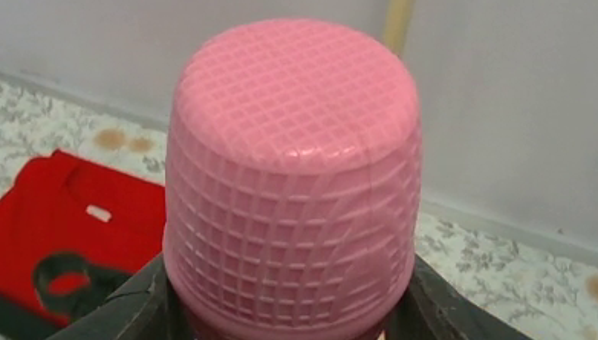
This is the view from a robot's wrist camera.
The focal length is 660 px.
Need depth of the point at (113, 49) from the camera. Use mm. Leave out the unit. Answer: 814
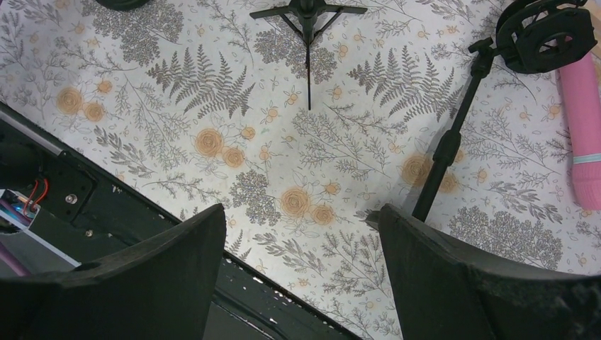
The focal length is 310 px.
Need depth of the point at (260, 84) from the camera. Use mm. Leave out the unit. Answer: 428
